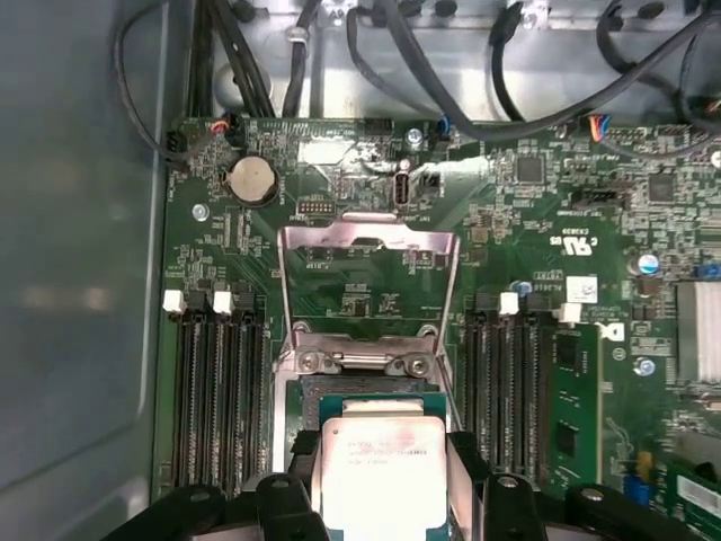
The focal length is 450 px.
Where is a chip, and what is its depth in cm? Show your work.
Location: (659, 180)
Edges: (661, 174), (661, 202)
Span in pixels = 202 − 174 = 28 px
True span ≈ 1.3 cm
Depth = focal length × true span / span in pixels = 450 × 1.3 / 28 = 20.9 cm
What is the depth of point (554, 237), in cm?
19.5
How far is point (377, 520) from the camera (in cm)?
15.3
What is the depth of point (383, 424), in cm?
15.6
